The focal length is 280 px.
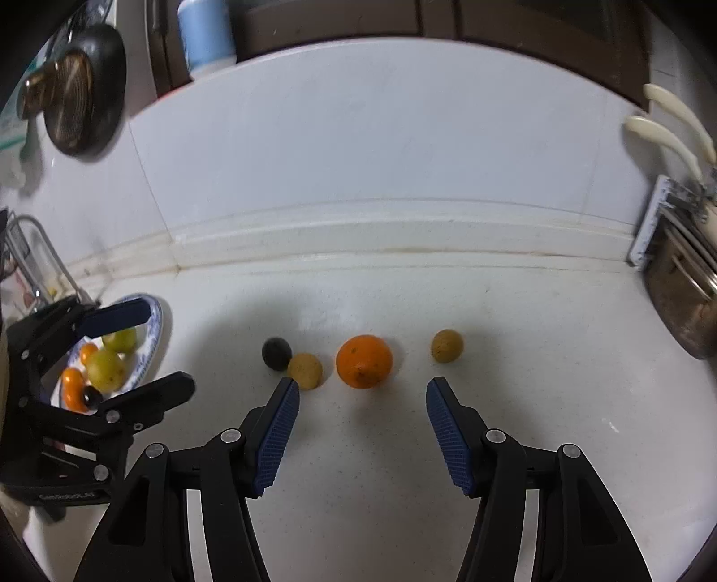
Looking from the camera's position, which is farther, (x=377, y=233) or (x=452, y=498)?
(x=377, y=233)

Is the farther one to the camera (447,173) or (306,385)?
(447,173)

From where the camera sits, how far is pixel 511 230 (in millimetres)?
295

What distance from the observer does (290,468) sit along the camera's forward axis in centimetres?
16.7

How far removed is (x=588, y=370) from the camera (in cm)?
19.1

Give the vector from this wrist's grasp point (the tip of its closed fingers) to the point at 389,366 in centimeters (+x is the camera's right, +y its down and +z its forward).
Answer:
(1.8, 0.6, 6.6)

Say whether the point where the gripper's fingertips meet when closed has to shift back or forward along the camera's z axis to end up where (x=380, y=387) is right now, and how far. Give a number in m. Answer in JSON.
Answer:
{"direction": "forward", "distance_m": 0.081}

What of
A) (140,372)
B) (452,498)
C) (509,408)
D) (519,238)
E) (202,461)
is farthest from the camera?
(519,238)

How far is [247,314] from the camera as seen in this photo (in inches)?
10.93

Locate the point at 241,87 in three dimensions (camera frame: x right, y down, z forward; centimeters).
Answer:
(-12.5, -22.9, 19.8)

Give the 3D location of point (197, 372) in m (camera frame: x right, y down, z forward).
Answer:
(-0.160, 0.062, 0.229)

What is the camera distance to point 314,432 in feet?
0.613

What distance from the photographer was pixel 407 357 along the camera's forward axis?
22.8 centimetres

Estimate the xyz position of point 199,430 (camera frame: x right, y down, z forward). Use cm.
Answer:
(-13.8, 10.3, 18.7)

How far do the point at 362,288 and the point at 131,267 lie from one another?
41.6cm

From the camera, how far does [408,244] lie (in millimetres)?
320

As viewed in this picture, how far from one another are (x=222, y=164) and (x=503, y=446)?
354mm

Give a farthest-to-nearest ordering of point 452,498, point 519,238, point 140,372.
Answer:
point 519,238 > point 140,372 > point 452,498

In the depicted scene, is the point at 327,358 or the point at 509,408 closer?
the point at 509,408

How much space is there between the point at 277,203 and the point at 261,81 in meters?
0.151

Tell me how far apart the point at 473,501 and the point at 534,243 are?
0.306m

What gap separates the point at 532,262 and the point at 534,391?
7.29 inches

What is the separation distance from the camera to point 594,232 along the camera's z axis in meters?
0.276

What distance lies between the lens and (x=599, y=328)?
0.724 feet

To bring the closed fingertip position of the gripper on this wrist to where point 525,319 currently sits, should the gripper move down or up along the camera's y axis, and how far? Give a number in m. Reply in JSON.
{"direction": "up", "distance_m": 0.025}

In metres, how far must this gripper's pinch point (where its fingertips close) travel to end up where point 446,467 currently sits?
0.097

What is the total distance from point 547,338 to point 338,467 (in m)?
0.219
